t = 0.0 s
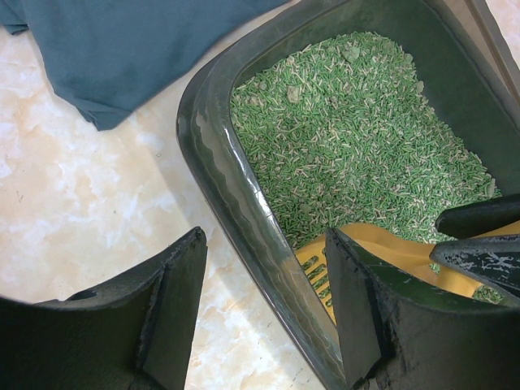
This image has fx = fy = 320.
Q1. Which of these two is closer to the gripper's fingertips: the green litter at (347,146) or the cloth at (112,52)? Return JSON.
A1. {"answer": "green litter"}

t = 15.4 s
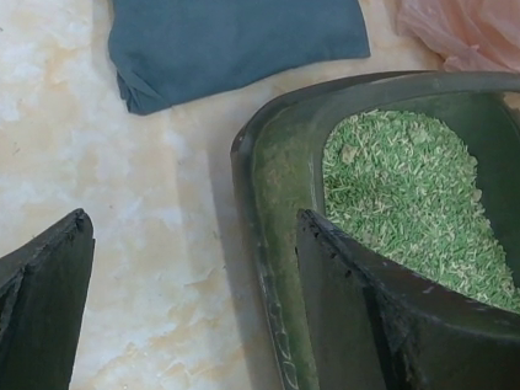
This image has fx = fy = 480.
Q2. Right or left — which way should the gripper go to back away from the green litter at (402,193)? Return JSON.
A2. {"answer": "left"}

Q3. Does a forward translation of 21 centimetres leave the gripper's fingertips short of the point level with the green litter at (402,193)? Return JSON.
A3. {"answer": false}

